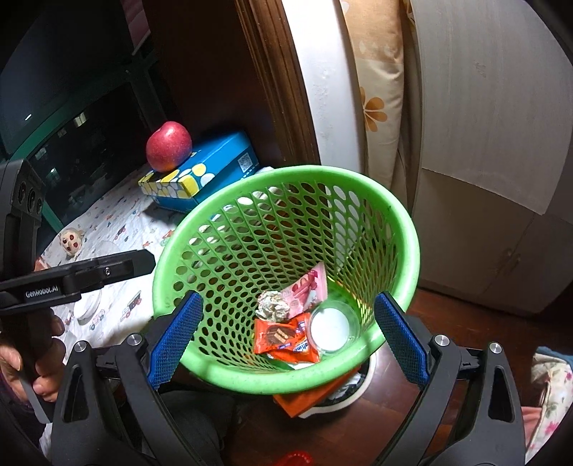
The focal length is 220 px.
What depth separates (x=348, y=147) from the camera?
587mm

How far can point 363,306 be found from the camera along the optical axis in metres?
0.323

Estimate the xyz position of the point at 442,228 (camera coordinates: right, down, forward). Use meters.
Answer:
(0.422, -0.007, 0.499)

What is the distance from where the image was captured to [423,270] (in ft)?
2.134

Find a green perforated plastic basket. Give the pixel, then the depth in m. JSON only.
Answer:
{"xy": [286, 229], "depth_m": 0.349}

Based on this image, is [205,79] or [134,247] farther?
[134,247]

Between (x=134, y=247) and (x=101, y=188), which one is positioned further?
(x=101, y=188)

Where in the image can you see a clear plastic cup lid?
(331,329)

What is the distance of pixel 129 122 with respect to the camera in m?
0.662

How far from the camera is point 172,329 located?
2.96 inches

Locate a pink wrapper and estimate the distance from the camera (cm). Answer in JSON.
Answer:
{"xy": [308, 286], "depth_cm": 37.1}

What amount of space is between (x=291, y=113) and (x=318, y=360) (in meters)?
0.397

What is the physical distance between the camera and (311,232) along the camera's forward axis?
1.143ft

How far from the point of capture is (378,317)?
102 millimetres

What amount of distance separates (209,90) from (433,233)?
65.4 centimetres

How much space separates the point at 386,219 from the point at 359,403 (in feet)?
2.108

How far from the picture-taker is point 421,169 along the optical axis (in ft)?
1.426

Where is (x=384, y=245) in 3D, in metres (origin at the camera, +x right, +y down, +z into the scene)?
(0.105, 0.016, 0.227)

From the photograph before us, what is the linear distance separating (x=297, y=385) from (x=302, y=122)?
0.368 m

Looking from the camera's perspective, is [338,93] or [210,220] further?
[338,93]

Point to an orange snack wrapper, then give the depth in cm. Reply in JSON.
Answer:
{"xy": [284, 338], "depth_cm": 31.9}
